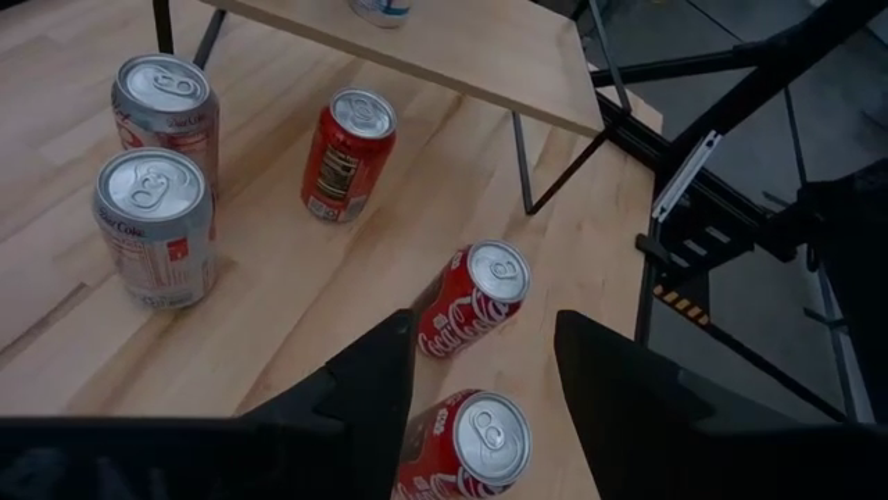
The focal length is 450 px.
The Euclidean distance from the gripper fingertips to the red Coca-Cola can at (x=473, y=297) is 221 mm.
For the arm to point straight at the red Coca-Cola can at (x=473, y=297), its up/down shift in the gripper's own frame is 87 mm down.
